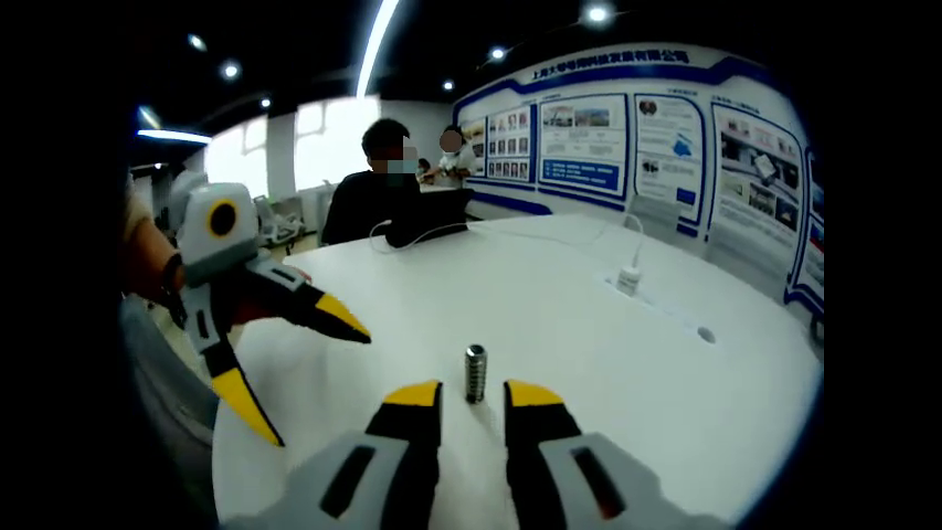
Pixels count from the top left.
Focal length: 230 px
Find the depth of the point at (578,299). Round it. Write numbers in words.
Thirty-one centimetres
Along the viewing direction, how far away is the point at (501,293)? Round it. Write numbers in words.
Thirty-three centimetres
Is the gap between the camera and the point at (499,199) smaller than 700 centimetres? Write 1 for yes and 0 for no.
1
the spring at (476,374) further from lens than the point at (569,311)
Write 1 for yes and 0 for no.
0
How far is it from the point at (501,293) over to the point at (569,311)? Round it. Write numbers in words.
Ten centimetres
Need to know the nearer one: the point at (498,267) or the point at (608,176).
The point at (498,267)
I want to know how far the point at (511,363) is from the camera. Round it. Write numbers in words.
Twenty-one centimetres
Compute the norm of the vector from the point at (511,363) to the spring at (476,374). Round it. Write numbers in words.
Seven centimetres
